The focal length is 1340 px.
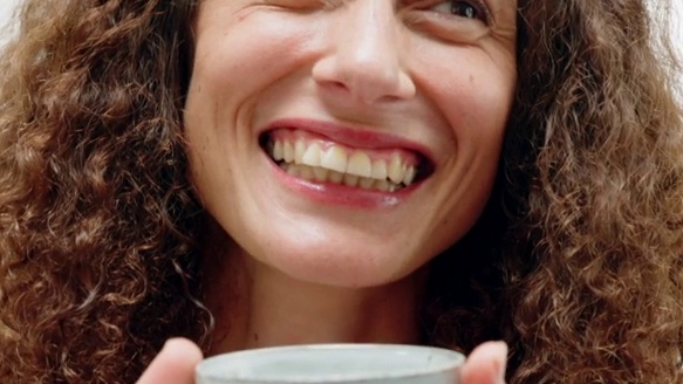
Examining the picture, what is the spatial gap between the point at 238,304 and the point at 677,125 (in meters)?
0.41

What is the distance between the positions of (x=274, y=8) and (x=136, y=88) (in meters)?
0.17

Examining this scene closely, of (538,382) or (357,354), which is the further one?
(538,382)

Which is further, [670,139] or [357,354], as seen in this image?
[670,139]

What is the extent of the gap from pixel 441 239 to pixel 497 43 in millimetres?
160

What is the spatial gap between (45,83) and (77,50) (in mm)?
39

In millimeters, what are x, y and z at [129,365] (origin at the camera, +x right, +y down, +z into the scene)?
(-173, 143, 1103)

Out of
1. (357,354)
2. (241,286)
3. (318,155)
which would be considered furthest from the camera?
(241,286)

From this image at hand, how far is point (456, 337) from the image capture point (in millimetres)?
1133

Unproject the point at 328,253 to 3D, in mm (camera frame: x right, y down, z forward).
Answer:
(-9, 44, 954)

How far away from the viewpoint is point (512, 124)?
3.68 feet

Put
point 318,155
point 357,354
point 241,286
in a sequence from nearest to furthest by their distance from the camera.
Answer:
point 357,354
point 318,155
point 241,286

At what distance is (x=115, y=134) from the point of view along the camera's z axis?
1126 millimetres

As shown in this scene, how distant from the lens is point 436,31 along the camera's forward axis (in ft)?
3.31

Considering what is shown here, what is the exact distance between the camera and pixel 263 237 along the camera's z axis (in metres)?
0.97

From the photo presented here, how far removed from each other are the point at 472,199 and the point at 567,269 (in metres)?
0.10

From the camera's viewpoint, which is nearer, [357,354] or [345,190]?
[357,354]

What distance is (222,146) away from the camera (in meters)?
1.03

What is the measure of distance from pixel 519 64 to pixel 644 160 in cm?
13

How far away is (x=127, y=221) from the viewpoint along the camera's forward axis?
1.12 m

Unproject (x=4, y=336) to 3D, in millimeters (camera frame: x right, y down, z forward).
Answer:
(-267, 115, 1077)

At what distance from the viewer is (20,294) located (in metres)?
1.10

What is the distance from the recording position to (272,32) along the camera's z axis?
1.00 metres
